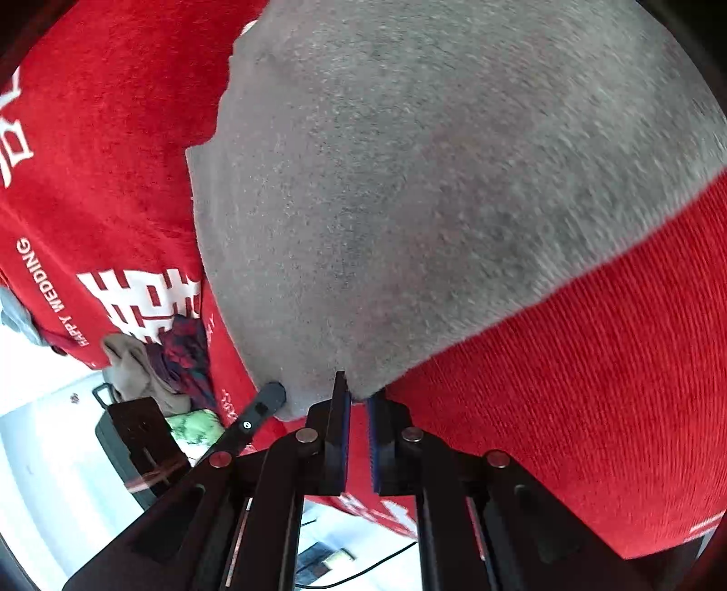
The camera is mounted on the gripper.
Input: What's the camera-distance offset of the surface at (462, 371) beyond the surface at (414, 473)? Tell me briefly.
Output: 0.9 inches behind.
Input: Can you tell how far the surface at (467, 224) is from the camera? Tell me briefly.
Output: 3.3 inches from the camera.
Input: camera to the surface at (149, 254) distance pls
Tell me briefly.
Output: I'd estimate 15.0 inches.
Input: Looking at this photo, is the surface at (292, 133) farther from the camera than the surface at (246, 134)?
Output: no
